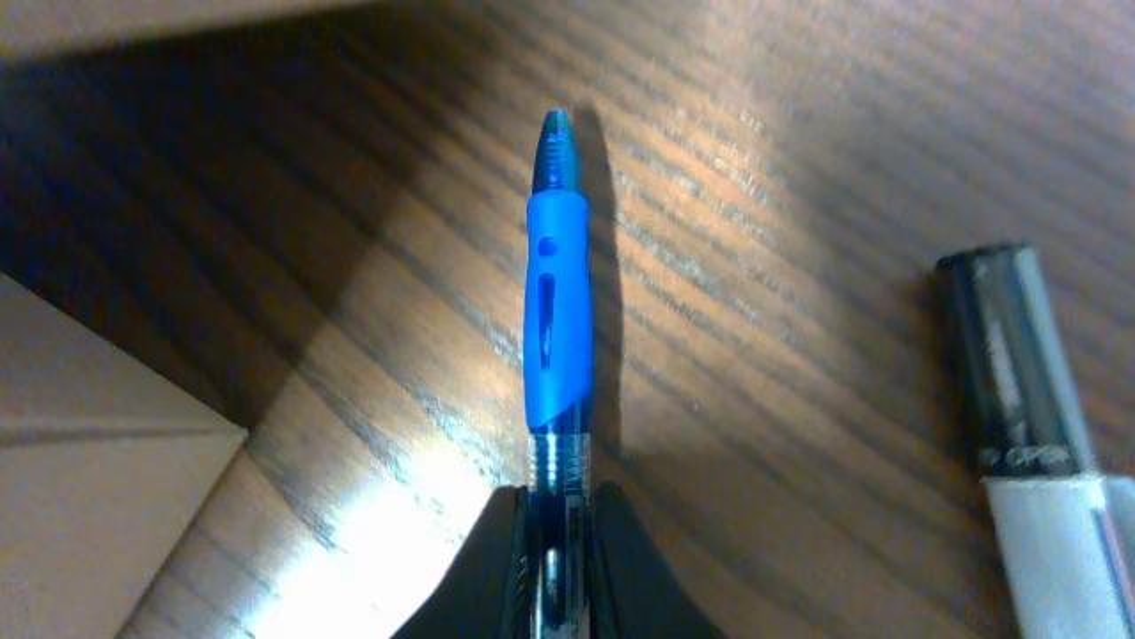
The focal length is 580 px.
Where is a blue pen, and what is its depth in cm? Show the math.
Location: (557, 286)
Opposite edges: (524, 374), (591, 374)
Size in pixels = 591 − 524 = 67 px
Actual size ≈ 1.1 cm
Distance = focal length × actual size / size in pixels = 580 × 1.1 / 67 = 9.5 cm
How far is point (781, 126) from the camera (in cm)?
11.5
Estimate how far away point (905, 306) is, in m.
0.108
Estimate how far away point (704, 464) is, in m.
0.104
